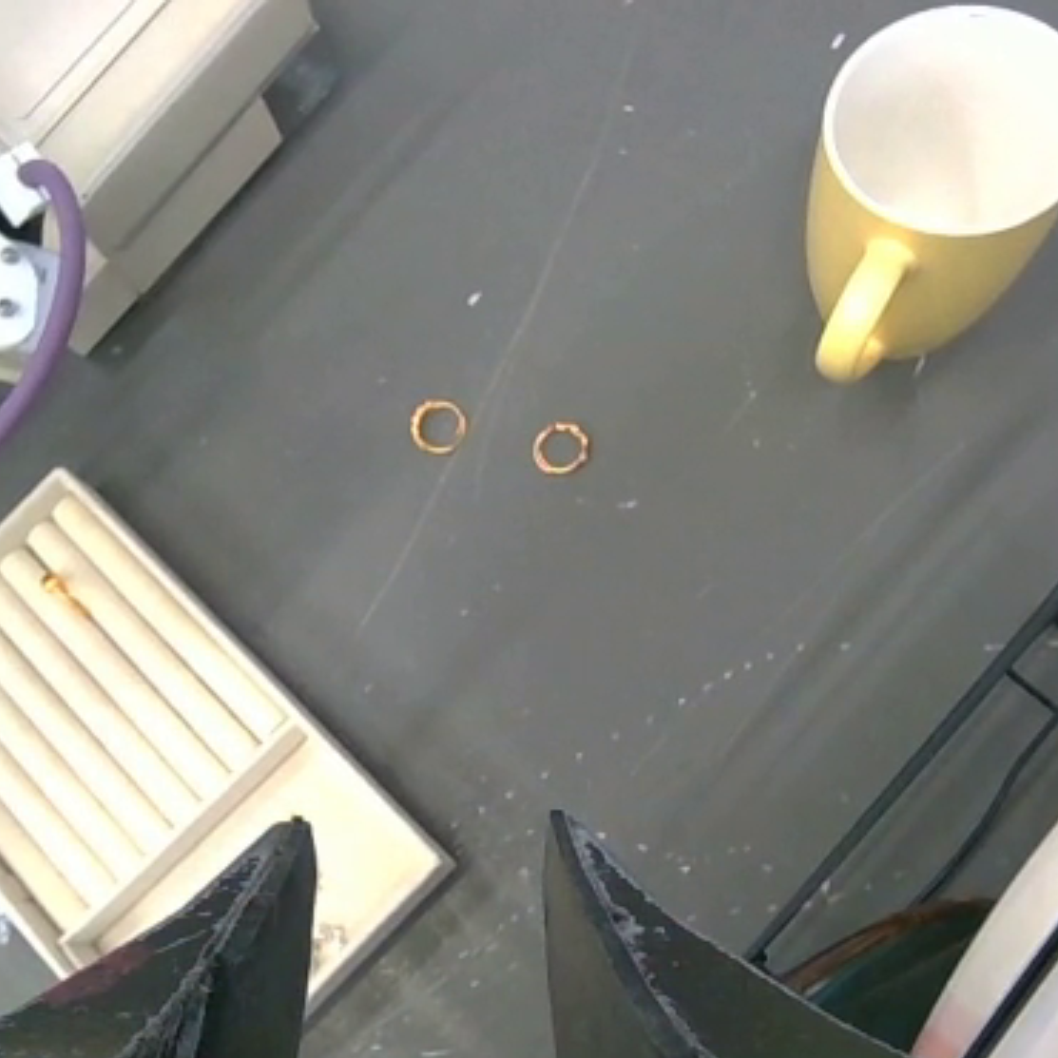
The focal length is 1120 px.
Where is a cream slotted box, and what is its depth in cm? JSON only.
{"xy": [98, 748], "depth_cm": 44.5}
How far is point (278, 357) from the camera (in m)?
0.480
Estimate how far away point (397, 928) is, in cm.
42.5
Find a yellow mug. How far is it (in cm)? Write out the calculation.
Pixel: (959, 141)
Endpoints: (823, 128), (1028, 259)
Span in pixels = sqrt((1028 - 823)**2 + (259 - 128)**2) = 243 px
Real span ~ 7.7 cm
Distance from the camera = focal length * real span / span in pixels = 1120 * 7.7 / 243 = 35.5 cm
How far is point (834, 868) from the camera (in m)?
0.398
